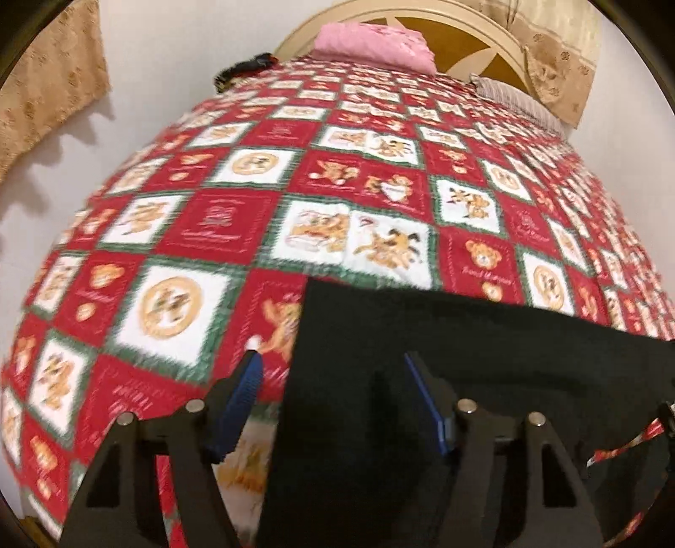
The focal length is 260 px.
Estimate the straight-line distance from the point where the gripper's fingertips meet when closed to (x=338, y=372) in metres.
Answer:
0.02

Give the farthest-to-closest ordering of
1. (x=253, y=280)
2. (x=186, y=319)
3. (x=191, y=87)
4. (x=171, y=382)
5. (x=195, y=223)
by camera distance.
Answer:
(x=191, y=87) → (x=195, y=223) → (x=253, y=280) → (x=186, y=319) → (x=171, y=382)

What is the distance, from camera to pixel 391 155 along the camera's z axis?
296mm

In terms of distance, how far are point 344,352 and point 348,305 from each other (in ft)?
0.11

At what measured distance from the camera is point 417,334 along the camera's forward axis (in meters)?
0.16

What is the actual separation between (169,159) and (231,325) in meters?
0.29

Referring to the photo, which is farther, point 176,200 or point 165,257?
point 176,200

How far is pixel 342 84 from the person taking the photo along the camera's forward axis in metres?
0.53

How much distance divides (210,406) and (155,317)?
0.12 meters

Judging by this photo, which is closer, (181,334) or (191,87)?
(181,334)

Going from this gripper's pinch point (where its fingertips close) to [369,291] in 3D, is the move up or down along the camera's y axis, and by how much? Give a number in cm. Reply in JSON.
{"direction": "up", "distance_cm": 3.2}

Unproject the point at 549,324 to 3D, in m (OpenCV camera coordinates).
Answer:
(0.193, 0.033, 0.164)

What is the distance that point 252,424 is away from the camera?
0.426ft

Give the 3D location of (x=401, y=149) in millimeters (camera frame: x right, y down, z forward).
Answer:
(99, -191, 309)

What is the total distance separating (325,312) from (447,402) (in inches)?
4.03

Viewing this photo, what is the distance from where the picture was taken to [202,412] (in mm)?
69

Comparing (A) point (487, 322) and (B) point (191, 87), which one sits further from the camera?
(B) point (191, 87)

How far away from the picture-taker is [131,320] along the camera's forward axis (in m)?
0.15

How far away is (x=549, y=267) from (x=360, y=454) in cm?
27.3

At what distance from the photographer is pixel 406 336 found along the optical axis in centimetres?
15.9

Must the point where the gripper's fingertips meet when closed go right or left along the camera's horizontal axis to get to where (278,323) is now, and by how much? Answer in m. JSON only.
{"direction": "left", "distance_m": 0.034}

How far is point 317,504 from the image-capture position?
0.10 m

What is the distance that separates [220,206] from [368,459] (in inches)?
9.41

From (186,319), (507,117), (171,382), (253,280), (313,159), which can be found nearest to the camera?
(171,382)

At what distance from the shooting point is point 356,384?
14.1cm

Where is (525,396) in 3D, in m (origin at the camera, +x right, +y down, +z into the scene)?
(0.140, 0.077, 0.133)

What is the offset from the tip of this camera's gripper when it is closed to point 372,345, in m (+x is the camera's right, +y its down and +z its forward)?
(0.027, 0.001, 0.025)
